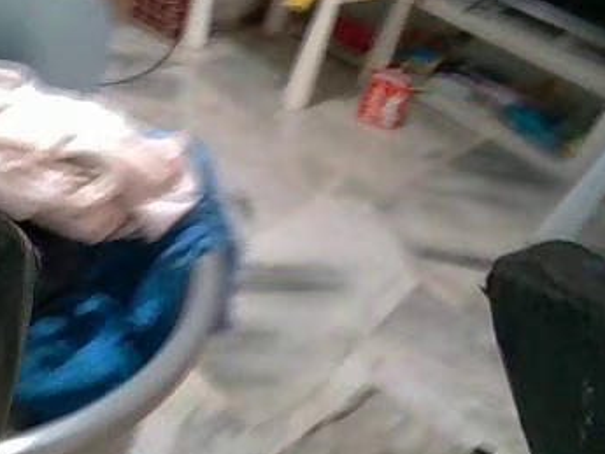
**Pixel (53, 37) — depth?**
Approximately 22.2 inches.

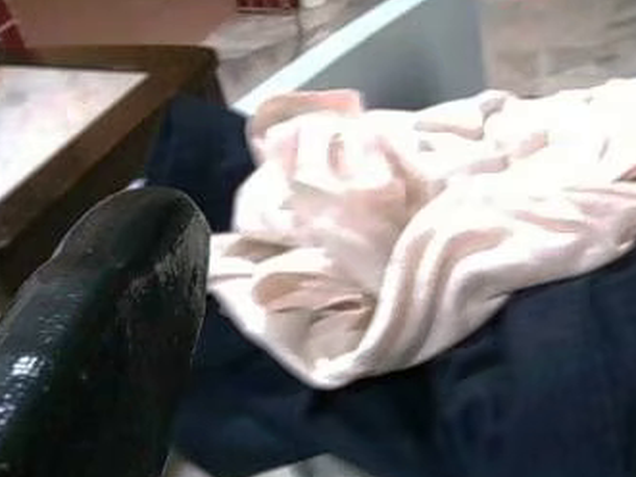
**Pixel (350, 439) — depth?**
Approximately 11.9 inches.

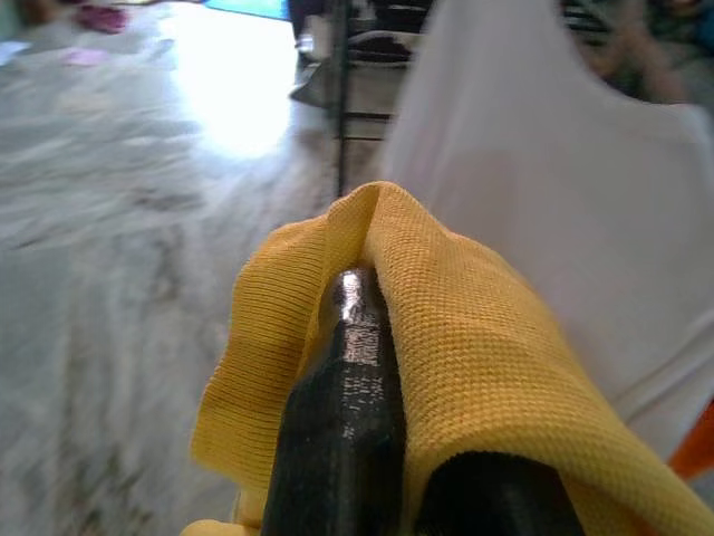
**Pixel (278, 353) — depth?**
Approximately 3.7 inches.

